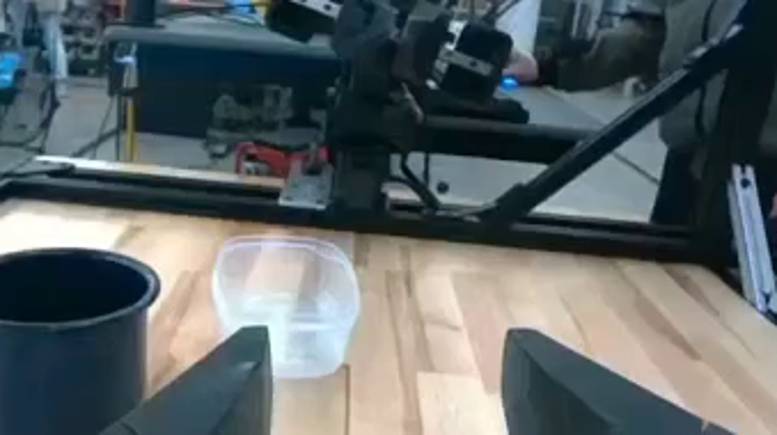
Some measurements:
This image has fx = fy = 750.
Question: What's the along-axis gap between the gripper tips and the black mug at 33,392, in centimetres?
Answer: 18.8 cm

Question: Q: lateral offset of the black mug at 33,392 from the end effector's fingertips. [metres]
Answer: 0.140 m left

